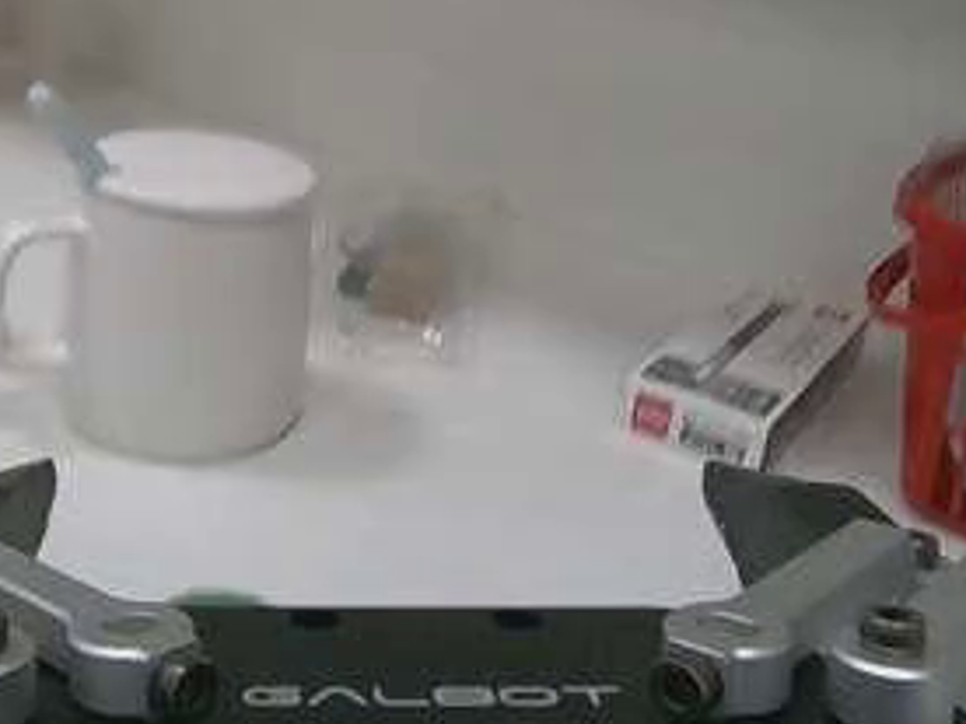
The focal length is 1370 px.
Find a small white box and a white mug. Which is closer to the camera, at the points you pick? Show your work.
Small white box: at (726, 389), depth ≈ 53.1 cm
White mug: at (180, 358), depth ≈ 47.0 cm
Comparison: 47.0 < 53.1
Answer: white mug
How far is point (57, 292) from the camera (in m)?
0.610
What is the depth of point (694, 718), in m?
0.121
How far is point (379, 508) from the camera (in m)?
0.467
